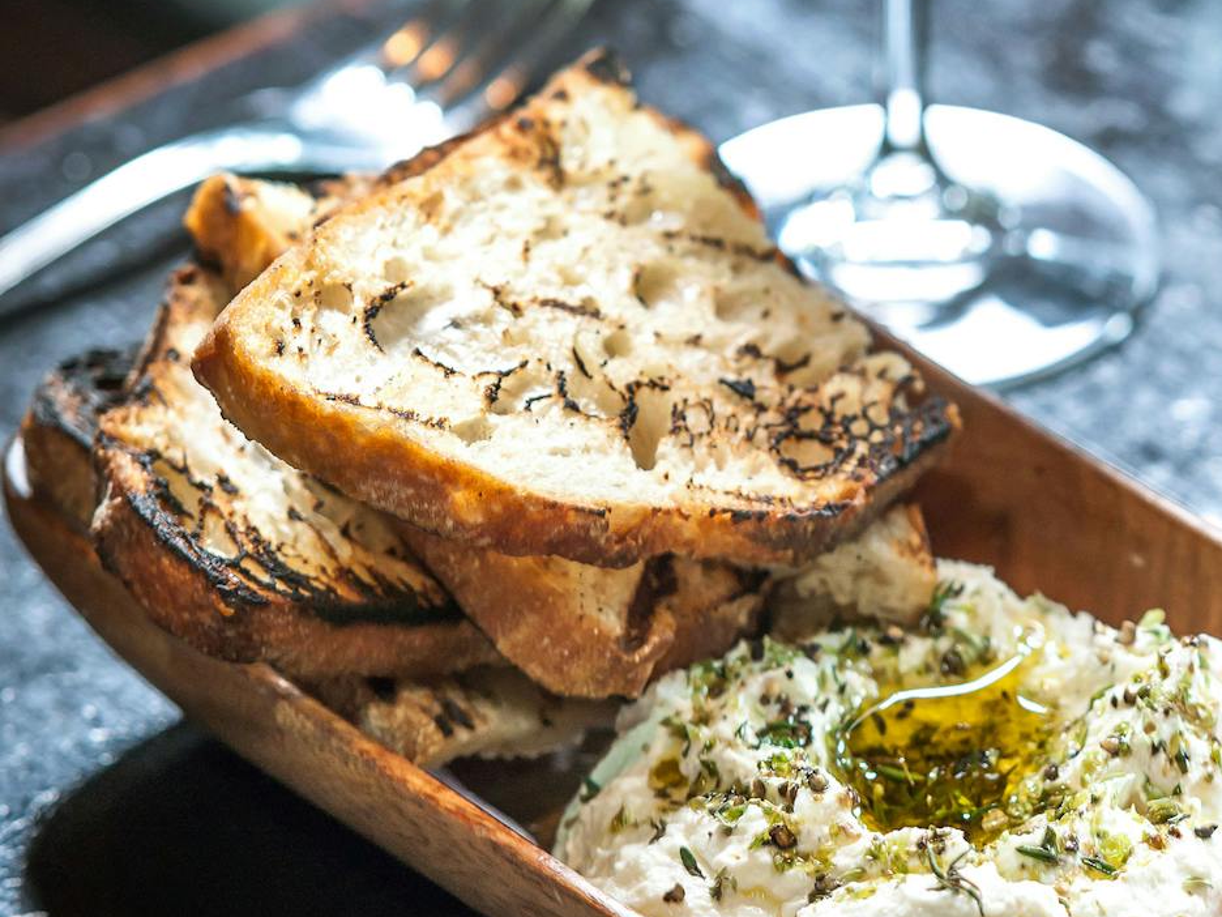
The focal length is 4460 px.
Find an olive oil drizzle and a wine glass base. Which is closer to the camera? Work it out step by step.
Olive oil drizzle: pixel (949, 750), depth ≈ 60.3 cm
Wine glass base: pixel (958, 256), depth ≈ 76.4 cm
Comparison: 60.3 < 76.4
Answer: olive oil drizzle
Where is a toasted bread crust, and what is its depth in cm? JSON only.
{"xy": [520, 353], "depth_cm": 63.4}
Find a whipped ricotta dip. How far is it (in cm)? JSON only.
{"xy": [945, 815], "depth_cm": 59.0}
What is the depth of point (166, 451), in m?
0.63
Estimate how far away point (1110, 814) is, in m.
0.58
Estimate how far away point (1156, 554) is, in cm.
63.5
